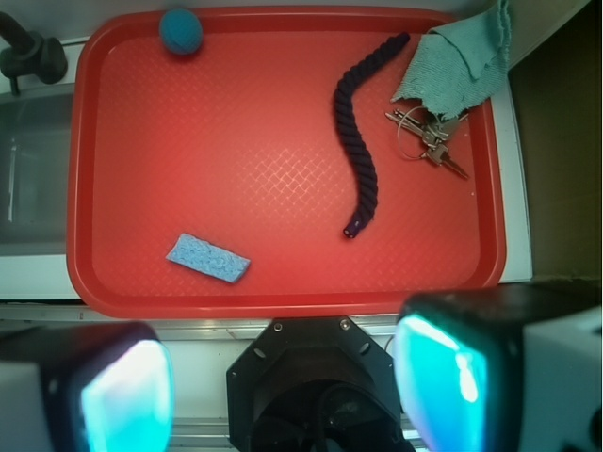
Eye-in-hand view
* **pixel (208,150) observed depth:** 30.5 cm
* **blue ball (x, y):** (180,31)
